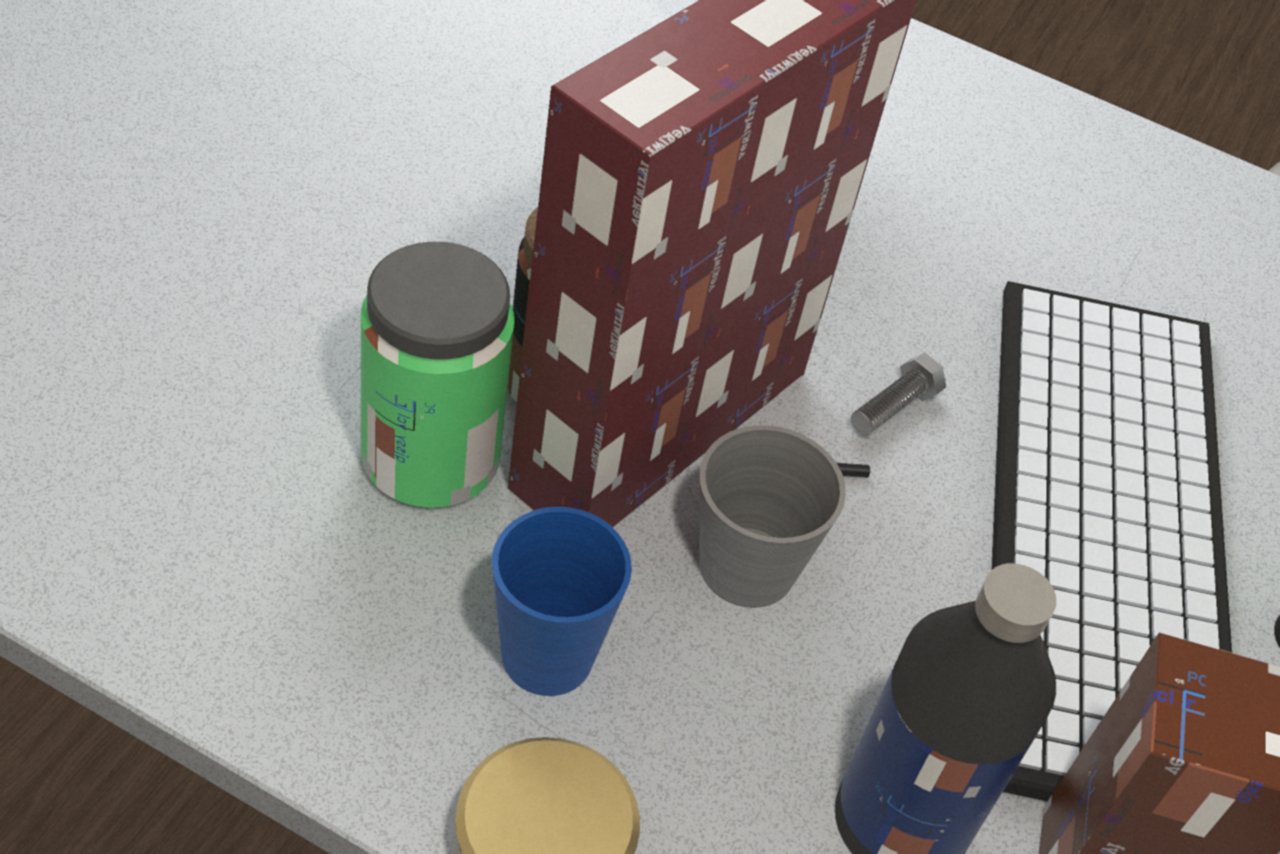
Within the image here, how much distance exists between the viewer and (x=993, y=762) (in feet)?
2.397

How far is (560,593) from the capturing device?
87.2 cm

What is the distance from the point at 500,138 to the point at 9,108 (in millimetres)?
311

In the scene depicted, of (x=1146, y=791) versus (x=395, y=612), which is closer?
(x=1146, y=791)

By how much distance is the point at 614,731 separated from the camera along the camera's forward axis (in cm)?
85.3

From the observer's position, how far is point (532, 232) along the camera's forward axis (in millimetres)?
891

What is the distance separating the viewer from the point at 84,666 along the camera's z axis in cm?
83.9

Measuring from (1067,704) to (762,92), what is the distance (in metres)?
0.357

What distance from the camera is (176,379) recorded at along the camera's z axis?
96.1 cm

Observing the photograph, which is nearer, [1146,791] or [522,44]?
[1146,791]

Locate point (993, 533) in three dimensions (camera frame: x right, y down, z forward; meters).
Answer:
(0.198, 0.060, 0.959)

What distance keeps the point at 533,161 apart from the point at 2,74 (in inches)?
13.64

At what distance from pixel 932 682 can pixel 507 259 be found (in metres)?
0.446

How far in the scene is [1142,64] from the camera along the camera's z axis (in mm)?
2843

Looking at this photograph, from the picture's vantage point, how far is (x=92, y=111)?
1.091 m

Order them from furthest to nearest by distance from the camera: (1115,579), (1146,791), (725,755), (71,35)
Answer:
(71,35) → (1115,579) → (725,755) → (1146,791)

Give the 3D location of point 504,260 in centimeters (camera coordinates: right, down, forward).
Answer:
(-8.3, -10.3, 105.2)
